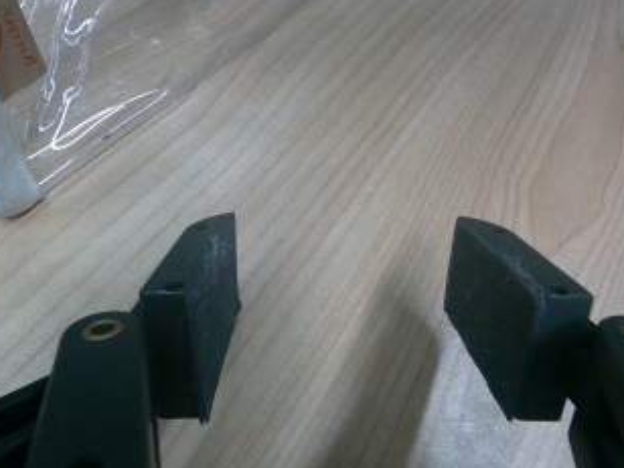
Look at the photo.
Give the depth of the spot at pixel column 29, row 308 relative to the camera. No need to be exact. Approximately 10 cm
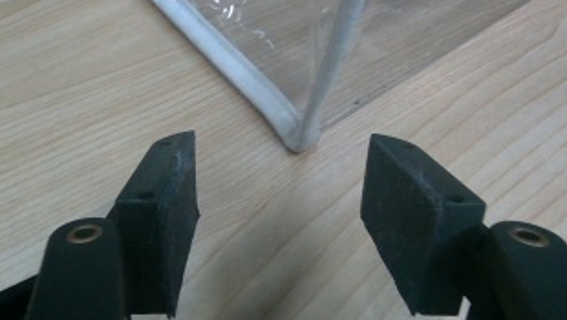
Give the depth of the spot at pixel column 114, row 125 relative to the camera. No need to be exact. Approximately 14 cm
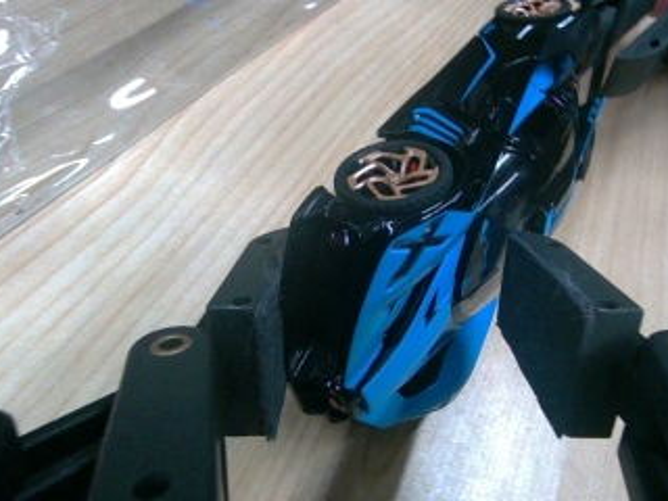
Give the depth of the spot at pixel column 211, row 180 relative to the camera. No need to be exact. Approximately 16 cm
